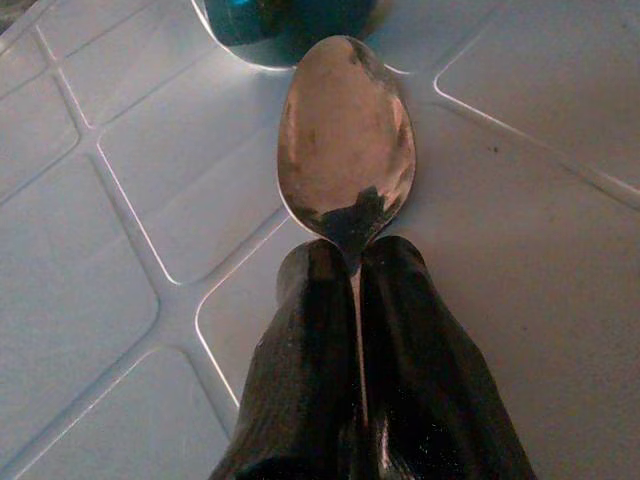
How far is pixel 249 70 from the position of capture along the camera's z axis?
162mm

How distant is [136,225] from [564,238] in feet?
0.400

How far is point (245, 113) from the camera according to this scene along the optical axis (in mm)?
147

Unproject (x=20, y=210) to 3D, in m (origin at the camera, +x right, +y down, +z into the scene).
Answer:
(-0.116, -0.010, 0.157)

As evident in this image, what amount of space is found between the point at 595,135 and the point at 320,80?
75 mm

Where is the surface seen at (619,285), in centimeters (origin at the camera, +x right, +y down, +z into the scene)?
(6.5, 1.1, 8.8)

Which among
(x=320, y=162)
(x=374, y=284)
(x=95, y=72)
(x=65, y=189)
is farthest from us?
(x=95, y=72)

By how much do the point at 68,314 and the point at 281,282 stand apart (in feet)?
0.221

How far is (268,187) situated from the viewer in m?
0.120

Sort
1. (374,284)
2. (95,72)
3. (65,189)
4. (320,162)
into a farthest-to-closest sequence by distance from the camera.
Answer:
1. (95,72)
2. (65,189)
3. (320,162)
4. (374,284)

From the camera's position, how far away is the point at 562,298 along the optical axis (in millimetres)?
89

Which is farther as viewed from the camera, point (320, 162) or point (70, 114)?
point (70, 114)

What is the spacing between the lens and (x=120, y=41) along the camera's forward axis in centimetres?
21.8

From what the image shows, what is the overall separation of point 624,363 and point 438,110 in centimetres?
7.9

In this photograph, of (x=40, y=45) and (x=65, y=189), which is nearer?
(x=65, y=189)

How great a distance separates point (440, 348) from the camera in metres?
0.063

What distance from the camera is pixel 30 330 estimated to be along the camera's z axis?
11.8 centimetres

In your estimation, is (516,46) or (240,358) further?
(516,46)

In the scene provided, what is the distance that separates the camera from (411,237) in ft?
0.346

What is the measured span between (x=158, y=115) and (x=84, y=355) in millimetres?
100

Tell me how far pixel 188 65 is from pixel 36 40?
164mm

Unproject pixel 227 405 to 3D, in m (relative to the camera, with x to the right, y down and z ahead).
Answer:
(-0.021, 0.038, 0.090)

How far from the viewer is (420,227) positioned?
106mm
